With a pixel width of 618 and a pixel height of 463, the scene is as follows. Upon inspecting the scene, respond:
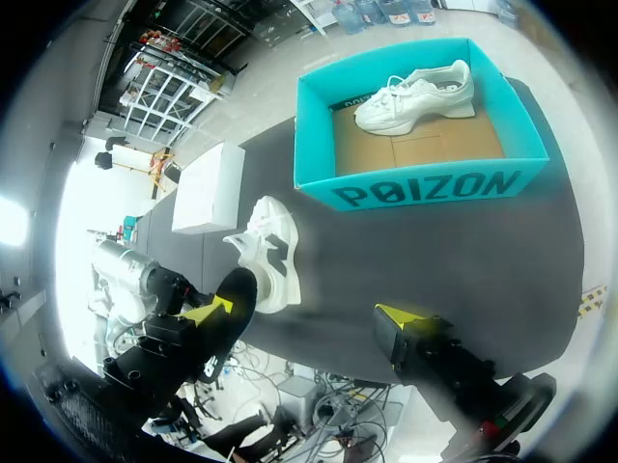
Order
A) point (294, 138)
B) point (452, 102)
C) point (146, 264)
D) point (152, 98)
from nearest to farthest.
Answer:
1. point (452, 102)
2. point (146, 264)
3. point (294, 138)
4. point (152, 98)

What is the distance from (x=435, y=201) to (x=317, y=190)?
222 millimetres

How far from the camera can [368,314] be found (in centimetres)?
37.3

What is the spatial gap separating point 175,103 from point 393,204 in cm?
462.6

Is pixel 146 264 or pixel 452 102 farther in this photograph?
pixel 146 264

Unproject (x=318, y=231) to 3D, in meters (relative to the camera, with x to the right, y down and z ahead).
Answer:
(0.036, -0.007, 0.464)

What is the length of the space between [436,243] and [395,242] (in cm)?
8.3

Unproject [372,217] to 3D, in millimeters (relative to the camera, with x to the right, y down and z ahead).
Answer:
(141, -34, 394)

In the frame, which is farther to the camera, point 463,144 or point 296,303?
point 296,303

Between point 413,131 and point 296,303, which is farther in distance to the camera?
point 296,303

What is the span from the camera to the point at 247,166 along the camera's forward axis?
653 millimetres

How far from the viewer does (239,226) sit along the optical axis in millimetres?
633

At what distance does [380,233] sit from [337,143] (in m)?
0.239

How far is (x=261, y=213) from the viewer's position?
1.612 ft

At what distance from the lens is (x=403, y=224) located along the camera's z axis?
0.356 meters

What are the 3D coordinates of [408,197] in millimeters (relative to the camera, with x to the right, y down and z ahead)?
(182, -63, 311)

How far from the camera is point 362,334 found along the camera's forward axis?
37.3 centimetres

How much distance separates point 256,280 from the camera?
0.408 m

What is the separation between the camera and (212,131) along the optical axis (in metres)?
2.712

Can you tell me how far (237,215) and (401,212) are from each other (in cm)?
49.9

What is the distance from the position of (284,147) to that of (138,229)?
234.8 centimetres

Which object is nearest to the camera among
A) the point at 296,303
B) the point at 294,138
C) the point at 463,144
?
the point at 463,144

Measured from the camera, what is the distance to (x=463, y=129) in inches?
11.08
